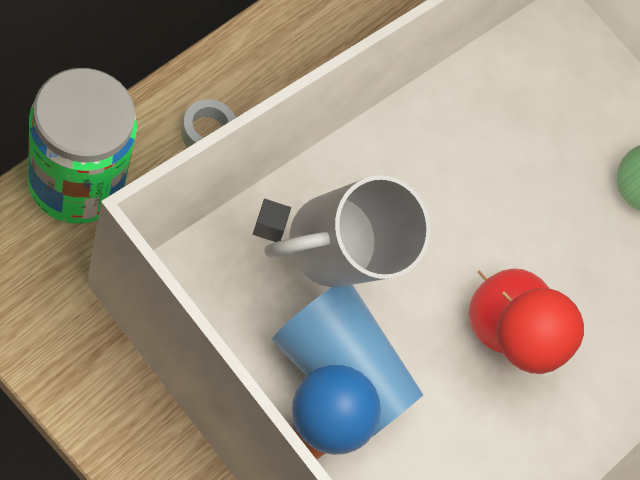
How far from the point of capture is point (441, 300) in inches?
38.79

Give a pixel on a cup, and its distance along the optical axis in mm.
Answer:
(349, 344), 868 mm

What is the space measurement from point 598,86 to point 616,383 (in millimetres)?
306

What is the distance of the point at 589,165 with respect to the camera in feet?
3.54

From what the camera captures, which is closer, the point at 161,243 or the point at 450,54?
the point at 161,243

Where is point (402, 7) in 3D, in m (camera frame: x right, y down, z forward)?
(0.081, -0.228, 1.097)

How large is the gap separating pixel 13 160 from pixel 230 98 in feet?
2.46

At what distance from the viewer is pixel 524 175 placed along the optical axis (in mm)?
1056

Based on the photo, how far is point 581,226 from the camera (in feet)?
3.44

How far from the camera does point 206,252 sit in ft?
3.11

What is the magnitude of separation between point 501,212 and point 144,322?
1.202ft

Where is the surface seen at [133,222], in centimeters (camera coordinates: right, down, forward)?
(-13.8, -1.3, 82.8)

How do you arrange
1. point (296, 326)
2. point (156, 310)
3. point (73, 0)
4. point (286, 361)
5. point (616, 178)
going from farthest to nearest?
point (73, 0) > point (616, 178) > point (286, 361) > point (296, 326) > point (156, 310)

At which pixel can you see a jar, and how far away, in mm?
(79, 143), 817 mm

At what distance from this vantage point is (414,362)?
957 mm

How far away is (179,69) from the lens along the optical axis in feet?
3.31

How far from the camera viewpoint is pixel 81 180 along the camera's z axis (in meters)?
0.85

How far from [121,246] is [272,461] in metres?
0.18

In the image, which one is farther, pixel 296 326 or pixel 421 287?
pixel 421 287
